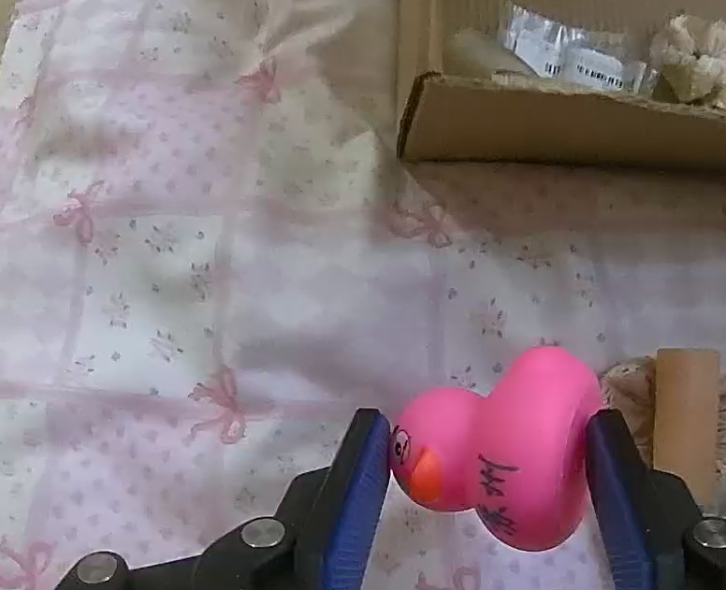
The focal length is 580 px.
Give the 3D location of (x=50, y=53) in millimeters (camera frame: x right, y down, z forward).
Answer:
(-153, -107, 226)

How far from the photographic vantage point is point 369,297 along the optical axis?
0.176 m

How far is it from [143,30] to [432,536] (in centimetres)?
22.4

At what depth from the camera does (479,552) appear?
15.6 cm

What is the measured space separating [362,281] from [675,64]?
0.157 meters

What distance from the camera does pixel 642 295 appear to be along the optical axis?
0.602 feet

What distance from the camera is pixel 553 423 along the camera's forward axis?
0.106 metres

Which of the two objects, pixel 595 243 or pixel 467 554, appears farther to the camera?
pixel 595 243

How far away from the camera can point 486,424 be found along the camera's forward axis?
0.111 m

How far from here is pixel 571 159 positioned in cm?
18.7

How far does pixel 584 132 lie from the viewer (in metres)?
0.147

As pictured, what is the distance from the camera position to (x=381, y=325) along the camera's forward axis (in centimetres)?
17.4

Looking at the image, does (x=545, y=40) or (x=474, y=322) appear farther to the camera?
(x=545, y=40)

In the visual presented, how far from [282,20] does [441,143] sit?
10.2 centimetres

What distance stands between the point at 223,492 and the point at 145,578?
0.283 feet

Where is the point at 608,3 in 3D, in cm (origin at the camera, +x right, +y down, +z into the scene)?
(10.0, -12.6, 20.7)

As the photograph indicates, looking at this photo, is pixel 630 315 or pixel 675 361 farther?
pixel 630 315

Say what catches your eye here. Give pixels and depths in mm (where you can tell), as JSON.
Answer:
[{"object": "tan roll", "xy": [687, 409], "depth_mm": 153}, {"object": "pink duck", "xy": [504, 451], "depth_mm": 106}, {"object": "open cardboard box", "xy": [701, 147]}, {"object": "bed", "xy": [139, 161], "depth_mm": 194}]
